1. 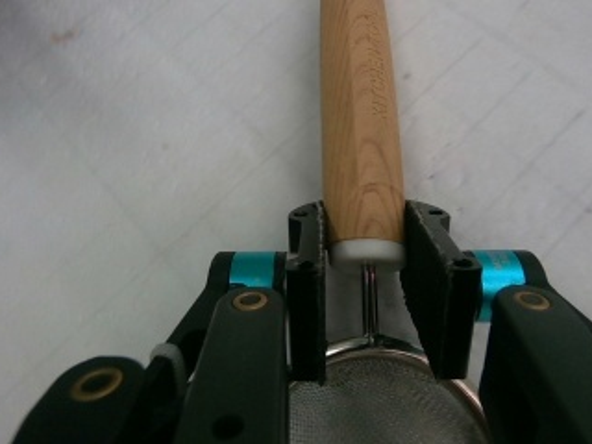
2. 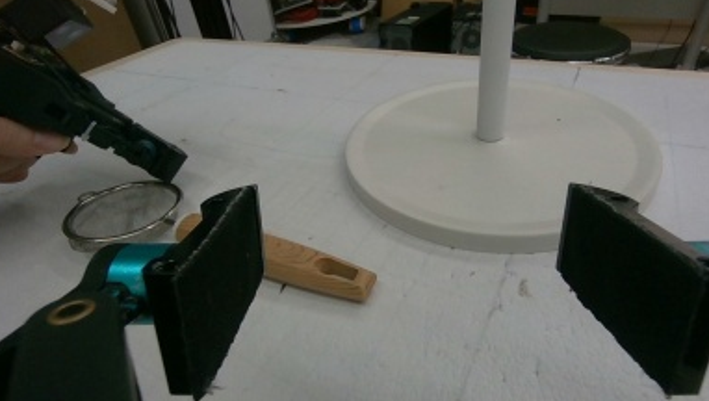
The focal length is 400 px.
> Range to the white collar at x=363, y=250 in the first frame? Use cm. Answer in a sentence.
The distance from the camera to the white collar at x=363, y=250 in the first frame is 8.0cm.
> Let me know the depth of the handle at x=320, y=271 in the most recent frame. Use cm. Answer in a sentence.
The handle at x=320, y=271 in the most recent frame lies at roughly 19.7cm from the camera.
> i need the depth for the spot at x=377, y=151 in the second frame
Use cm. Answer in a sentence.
From the lens, the spot at x=377, y=151 in the second frame is about 28.3cm away.
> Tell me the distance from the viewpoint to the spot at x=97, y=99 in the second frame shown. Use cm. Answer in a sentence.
Along the camera's viewing axis, the spot at x=97, y=99 in the second frame shown is 27.8cm out.
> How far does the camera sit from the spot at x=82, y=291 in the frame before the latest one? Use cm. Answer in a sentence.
In camera coordinates, the spot at x=82, y=291 in the frame before the latest one has a depth of 12.6cm.
